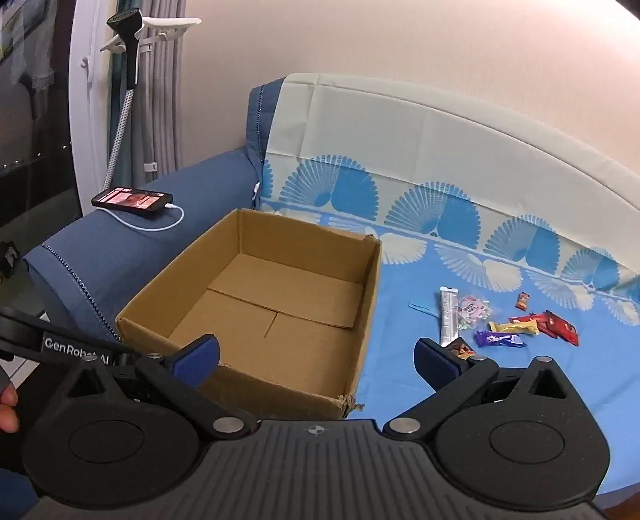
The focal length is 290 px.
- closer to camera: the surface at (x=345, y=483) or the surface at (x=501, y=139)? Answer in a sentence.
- Weighing the surface at (x=345, y=483) against the surface at (x=501, y=139) for camera distance, the nearer is the surface at (x=345, y=483).
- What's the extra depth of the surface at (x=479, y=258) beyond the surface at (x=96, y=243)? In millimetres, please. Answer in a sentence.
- The depth offset of the surface at (x=479, y=258) relative to the surface at (x=96, y=243) is 384 mm.
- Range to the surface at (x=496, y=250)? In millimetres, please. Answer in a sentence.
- The surface at (x=496, y=250) appears at a camera distance of 761 mm.
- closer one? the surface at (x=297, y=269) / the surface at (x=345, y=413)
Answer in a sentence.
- In the comparison between the surface at (x=297, y=269) and the surface at (x=345, y=413), the closer to the camera is the surface at (x=345, y=413).
